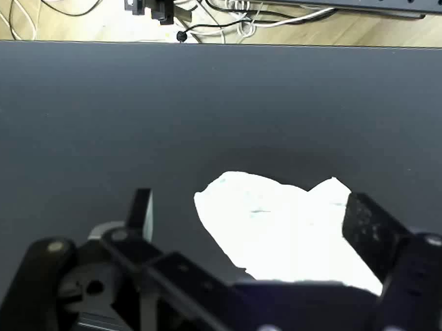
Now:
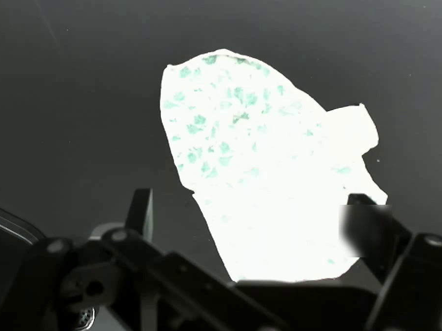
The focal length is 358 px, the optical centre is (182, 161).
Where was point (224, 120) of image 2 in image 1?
[246, 215]
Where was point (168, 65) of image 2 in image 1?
[196, 192]
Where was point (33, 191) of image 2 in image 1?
hidden
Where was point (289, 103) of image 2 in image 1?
[284, 192]
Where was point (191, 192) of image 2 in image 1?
[244, 268]
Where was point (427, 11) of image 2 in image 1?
[346, 110]
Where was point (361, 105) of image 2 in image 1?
[334, 178]
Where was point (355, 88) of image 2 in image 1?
[324, 168]
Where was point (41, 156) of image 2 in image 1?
hidden
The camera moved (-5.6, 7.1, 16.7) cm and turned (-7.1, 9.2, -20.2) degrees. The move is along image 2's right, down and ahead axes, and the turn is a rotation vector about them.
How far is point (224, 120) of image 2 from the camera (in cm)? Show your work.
In image 1: (246, 215)
Lens distortion: small
With the camera's turn undone = (246, 215) rotated by (7.1, -9.2, 20.2) degrees = (174, 179)
Parallax in y = 179 - 120 = 59 px
Pixels from centre = 179 - 161 = 18 px
Depth = (focal length * move down - pixels from centre * move ahead) / parallax = (358 * 7.1 - 18 * 16.7) / 59 = (2541.8 - 300.6) / 59 = 2241.2 / 59 = 38.0 cm
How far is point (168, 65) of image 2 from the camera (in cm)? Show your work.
In image 1: (196, 192)
Lens distortion: small
With the camera's turn undone = (196, 192) rotated by (7.1, -9.2, 20.2) degrees = (136, 141)
Parallax in y = 141 - 65 = 76 px
Pixels from centre = 141 - 161 = -20 px
Depth = (focal length * move down - pixels from centre * move ahead) / parallax = (358 * 7.1 - (-20) * 16.7) / 76 = (2541.8 - (-334)) / 76 = 2875.8 / 76 = 37.8 cm
